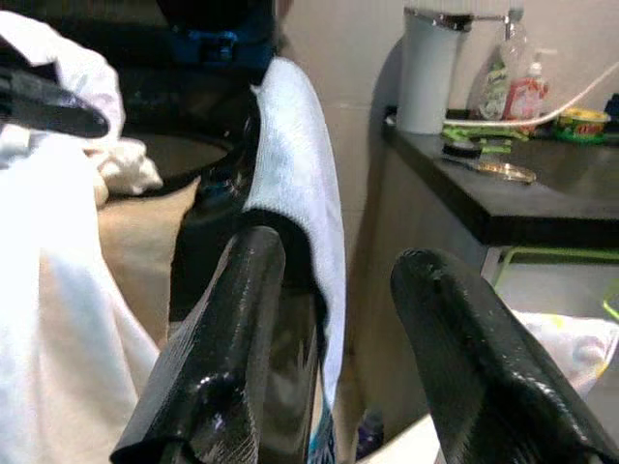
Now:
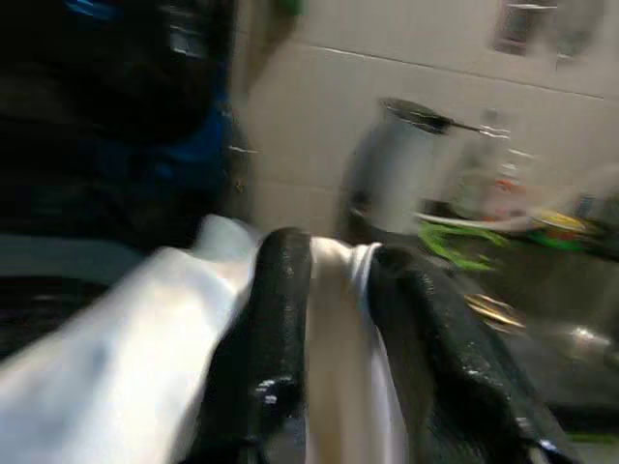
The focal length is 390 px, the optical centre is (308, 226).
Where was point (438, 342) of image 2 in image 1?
on the gripper
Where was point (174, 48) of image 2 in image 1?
out of view
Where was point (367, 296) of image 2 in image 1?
on the gripper
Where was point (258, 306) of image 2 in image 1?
on the gripper
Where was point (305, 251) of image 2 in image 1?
on the gripper
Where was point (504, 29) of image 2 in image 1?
out of view
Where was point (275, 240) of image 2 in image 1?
on the gripper
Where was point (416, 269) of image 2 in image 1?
on the gripper
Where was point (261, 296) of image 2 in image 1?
on the gripper
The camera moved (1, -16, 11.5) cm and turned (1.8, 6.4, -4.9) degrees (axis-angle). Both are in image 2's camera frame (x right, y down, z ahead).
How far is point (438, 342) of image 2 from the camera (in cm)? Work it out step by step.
Same point in image 1: it moves with the camera, so can't triangulate
Depth by eye ~ 6.2 cm
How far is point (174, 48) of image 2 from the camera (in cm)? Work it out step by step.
Same point in image 1: out of view, so can't triangulate
Depth by eye ~ 39.1 cm
